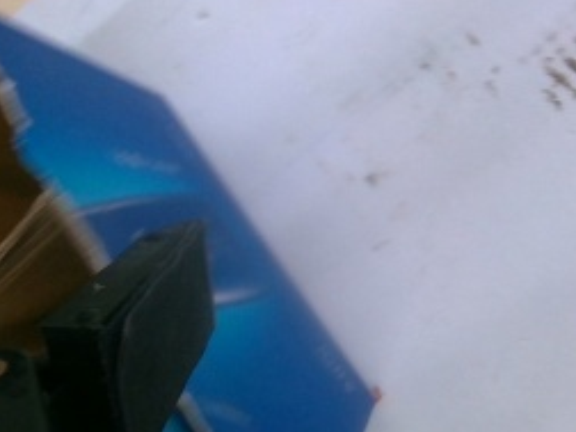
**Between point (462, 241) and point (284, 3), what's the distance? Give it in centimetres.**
18.8 centimetres

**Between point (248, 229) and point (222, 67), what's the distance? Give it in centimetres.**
10.9 centimetres

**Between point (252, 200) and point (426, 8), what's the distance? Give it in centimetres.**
16.1 centimetres

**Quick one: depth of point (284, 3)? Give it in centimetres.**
32.2 centimetres

